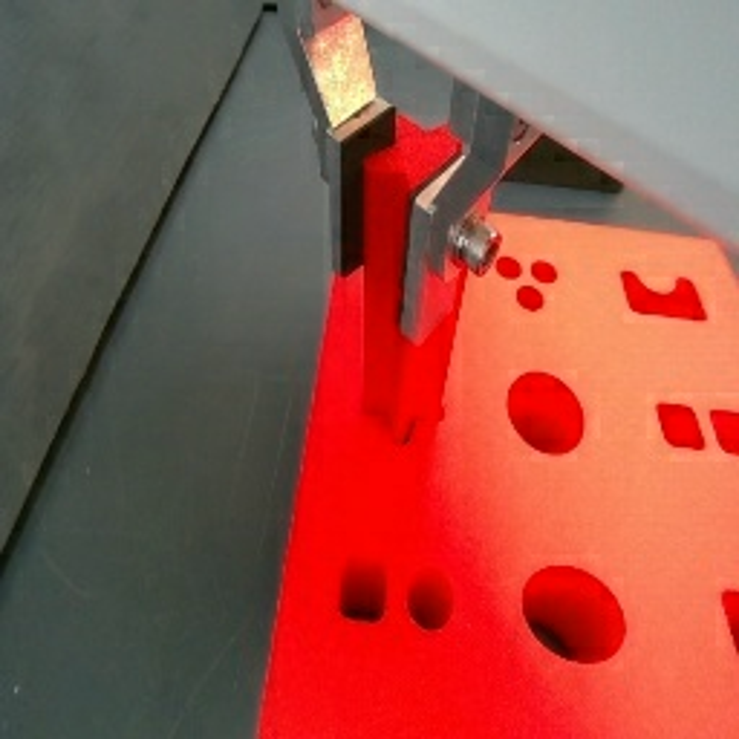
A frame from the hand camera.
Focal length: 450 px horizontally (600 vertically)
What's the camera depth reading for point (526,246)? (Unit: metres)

0.267

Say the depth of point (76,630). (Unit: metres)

0.211

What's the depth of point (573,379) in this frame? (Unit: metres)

0.221

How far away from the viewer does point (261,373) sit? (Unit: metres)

0.284

